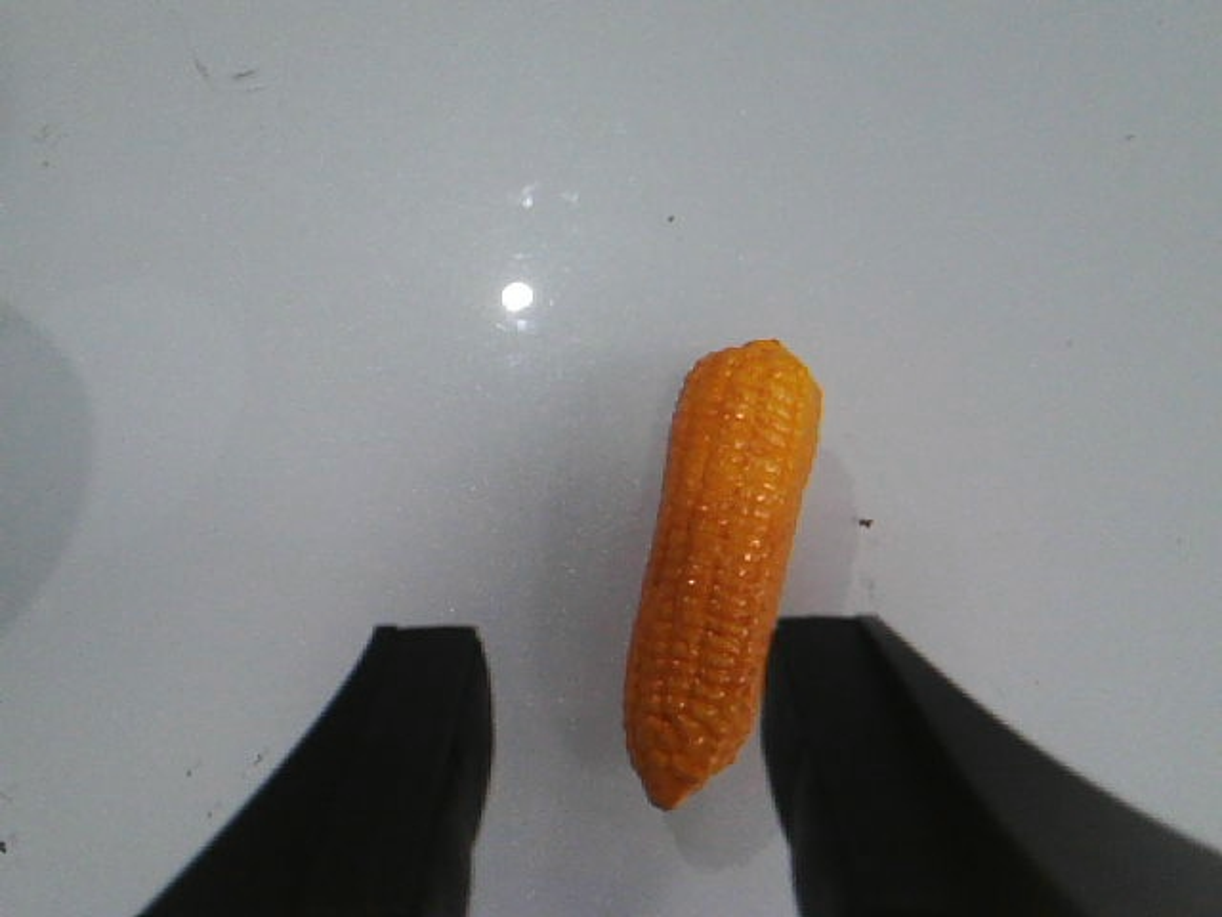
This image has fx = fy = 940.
What's the distance from my viewpoint to the corn cob? Reply in plain English.
The corn cob appears at a camera distance of 0.267 m.
Looking at the corn cob, how wide is it? Reply in plain English.
The width across the corn cob works out to 0.037 m.
Longest side of the corn cob — how long? Reply in plain English.
The object referred to as the corn cob is roughly 0.134 m long.
